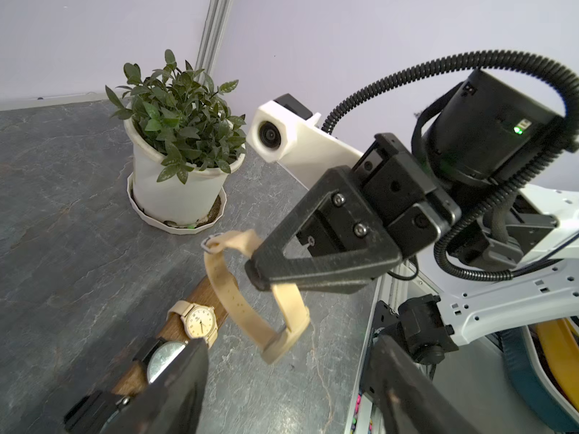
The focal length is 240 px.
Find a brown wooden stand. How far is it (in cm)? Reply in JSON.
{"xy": [131, 384], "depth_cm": 21.0}
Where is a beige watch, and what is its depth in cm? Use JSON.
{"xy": [199, 320], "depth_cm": 26.0}
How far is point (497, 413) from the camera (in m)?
0.526
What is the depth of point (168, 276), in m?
0.364
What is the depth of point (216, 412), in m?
0.296
